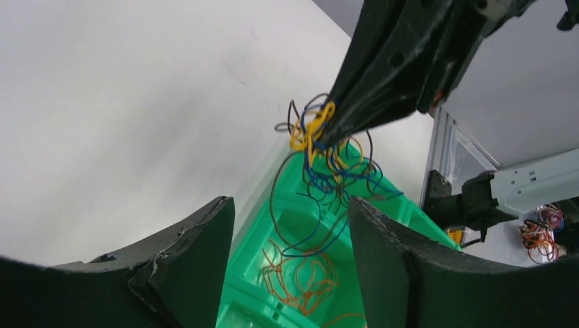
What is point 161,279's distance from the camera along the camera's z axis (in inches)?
2.70

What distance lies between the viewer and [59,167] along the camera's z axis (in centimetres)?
30.3

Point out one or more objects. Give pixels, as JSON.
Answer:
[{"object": "cables", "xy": [321, 160]}]

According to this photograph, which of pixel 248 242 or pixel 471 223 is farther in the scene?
pixel 471 223

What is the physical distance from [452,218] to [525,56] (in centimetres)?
36.8

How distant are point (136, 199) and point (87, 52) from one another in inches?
7.41

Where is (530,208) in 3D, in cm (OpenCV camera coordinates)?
(37.8, 6.6, 46.6)

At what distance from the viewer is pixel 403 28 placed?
6.45 inches

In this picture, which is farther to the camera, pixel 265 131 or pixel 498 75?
pixel 498 75

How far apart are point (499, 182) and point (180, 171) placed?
50.1 cm

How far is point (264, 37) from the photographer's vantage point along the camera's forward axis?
50.9 cm

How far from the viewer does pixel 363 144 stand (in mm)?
562

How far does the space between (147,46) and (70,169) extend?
18.8 cm

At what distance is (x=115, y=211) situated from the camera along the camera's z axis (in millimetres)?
317

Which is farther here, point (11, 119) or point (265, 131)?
point (265, 131)

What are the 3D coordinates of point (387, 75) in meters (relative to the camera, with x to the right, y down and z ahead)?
(0.057, -0.055, 0.179)

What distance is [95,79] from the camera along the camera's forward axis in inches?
13.63

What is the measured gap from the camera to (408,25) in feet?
0.53
